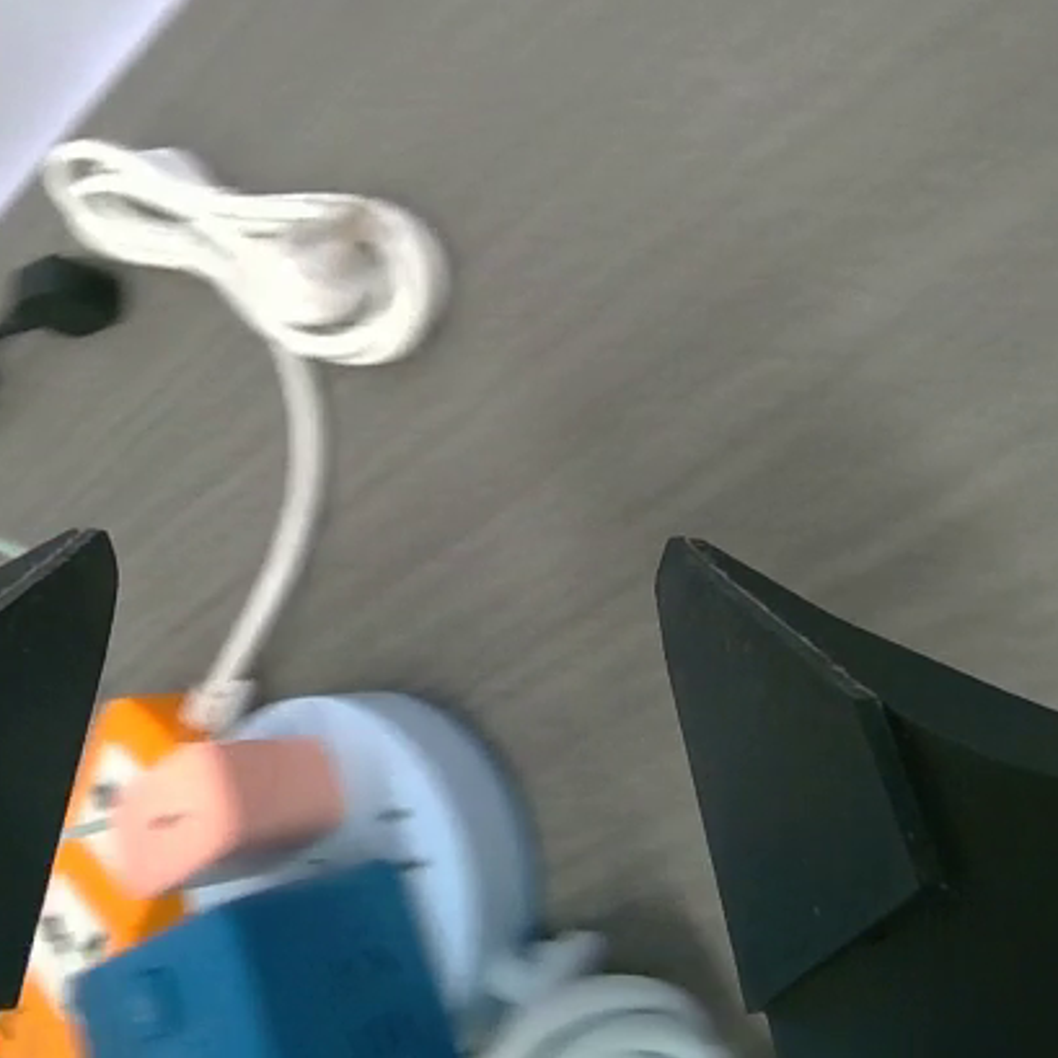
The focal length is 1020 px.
Q1. With the camera turning rightward, would whatever is at the centre of the current view leave the shot earlier or later than the pink plug?
A1. later

Q2. In a list sorted by increasing x-coordinate, would an object exactly at the image centre come before or after the orange power strip?
A2. after

